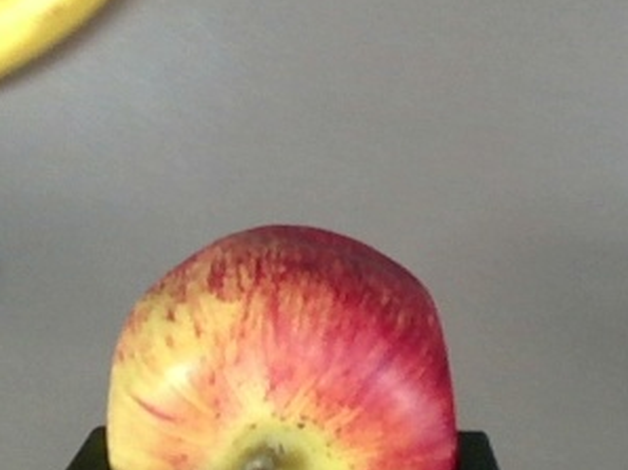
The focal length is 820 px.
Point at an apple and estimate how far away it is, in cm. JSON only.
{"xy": [283, 397], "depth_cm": 13.1}
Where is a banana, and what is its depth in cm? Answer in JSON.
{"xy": [22, 17], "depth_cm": 41.8}
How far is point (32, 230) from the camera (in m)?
0.46
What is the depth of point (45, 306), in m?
0.47
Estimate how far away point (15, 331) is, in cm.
46.7
